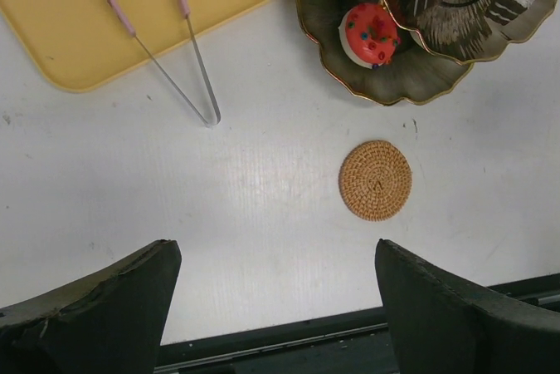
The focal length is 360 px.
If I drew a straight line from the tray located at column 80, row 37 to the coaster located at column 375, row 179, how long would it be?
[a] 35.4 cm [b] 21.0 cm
[a] 35.4 cm
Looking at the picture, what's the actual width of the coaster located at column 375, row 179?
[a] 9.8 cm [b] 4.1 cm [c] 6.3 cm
[a] 9.8 cm
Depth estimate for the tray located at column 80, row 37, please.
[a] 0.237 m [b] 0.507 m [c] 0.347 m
[c] 0.347 m
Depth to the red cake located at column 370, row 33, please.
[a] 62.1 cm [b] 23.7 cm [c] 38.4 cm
[c] 38.4 cm
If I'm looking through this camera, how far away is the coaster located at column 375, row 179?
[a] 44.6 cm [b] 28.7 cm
[a] 44.6 cm
